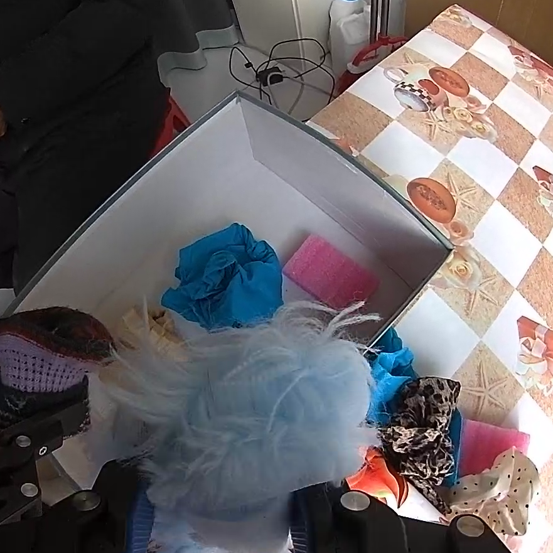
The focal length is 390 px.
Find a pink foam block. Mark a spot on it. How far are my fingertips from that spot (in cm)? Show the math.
Where the fingertips would meet: at (224, 434), depth ≈ 12.9 cm
Pink foam block: at (323, 271), depth ≈ 30.2 cm
Ahead = object depth - fingertip depth = 30.2 - 12.9 = 17.3 cm
Right of the fingertips ≈ 8.1 cm
Down from the fingertips ≈ -8.2 cm
Distance = √(ahead² + right² + down²) = √(17.3² + 8.1² + (-8.2)²) = 20.8 cm
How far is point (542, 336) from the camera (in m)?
0.263
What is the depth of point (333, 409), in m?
0.097
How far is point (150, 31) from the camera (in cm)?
42.6
